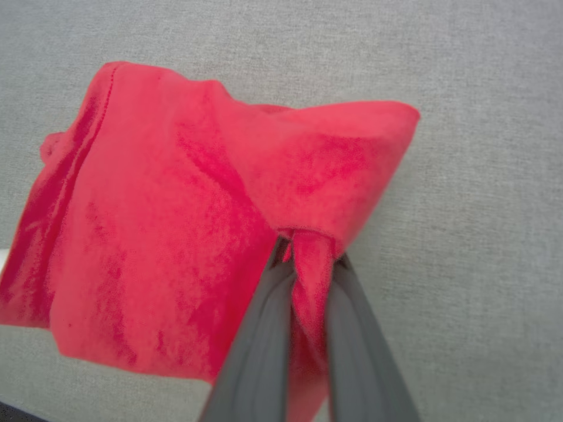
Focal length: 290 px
### If you stretched a string from the point at (516, 198) straight to the point at (33, 52), how long would it be (cm)?
roughly 39.4 centimeters

### If you stretched a string from the point at (531, 216) straight to the point at (547, 187), how long would it be (cm)?
roughly 2.1 centimeters

### If you stretched a string from the point at (138, 55) straight to the point at (55, 373), how long would it be (cm)?
roughly 23.5 centimeters

### What's the camera depth reading for the point at (437, 35) (cm)?
roughly 18.8 centimeters

### Check whether the distance from the camera to the point at (33, 52) is below 10 centimeters.
nope

